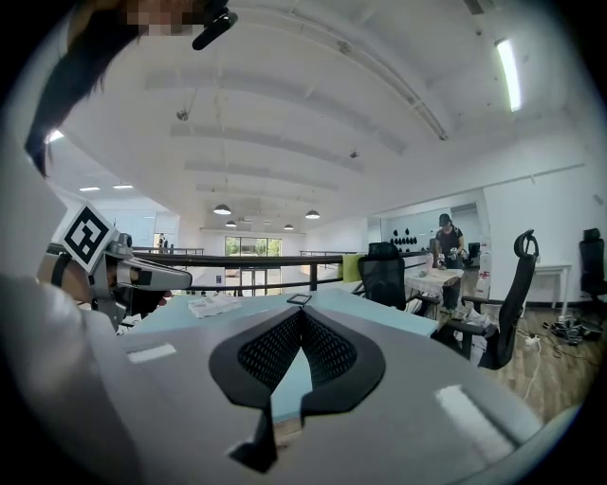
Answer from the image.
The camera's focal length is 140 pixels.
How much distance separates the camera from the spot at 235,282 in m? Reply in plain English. The spot at 235,282 has a depth from the camera of 6.36 metres.
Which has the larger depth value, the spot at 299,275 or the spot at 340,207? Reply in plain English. In terms of distance to the camera, between the spot at 299,275 and the spot at 340,207 the larger belongs to the spot at 299,275.
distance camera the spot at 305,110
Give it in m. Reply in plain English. From where the picture was taken, the spot at 305,110 is about 2.22 metres away.
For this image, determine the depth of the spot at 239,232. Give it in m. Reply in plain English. As far as I can tell, the spot at 239,232 is 6.09 metres from the camera.
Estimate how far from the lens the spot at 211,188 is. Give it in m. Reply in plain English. Seen from the camera, the spot at 211,188 lies at a depth of 4.41 metres.
